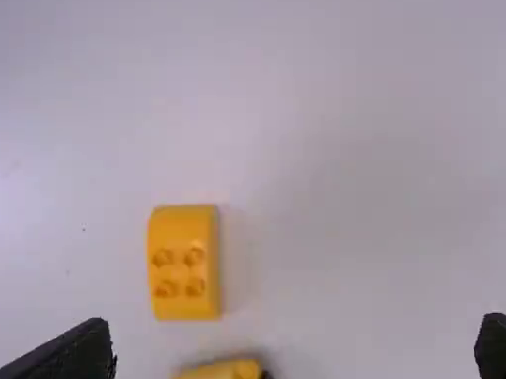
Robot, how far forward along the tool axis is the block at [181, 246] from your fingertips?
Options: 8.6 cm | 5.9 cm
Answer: 8.6 cm
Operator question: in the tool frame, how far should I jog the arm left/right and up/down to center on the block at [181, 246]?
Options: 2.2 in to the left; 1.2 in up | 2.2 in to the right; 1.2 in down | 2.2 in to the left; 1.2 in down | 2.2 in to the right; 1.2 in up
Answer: 2.2 in to the left; 1.2 in down
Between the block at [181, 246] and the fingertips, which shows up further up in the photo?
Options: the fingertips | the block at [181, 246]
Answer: the block at [181, 246]
